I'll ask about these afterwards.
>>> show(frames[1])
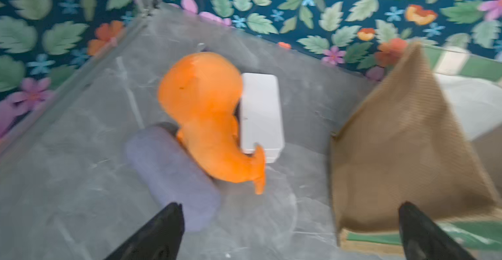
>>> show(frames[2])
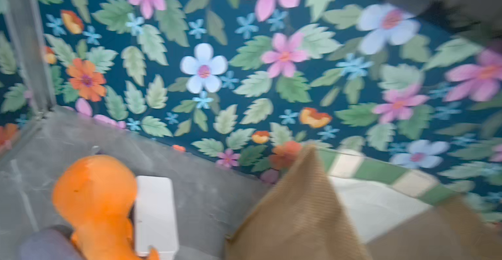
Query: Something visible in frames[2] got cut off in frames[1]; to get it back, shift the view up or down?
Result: up
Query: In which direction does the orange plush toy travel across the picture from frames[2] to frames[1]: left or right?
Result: right
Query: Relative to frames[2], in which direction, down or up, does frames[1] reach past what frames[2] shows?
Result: down
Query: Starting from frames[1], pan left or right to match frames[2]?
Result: right
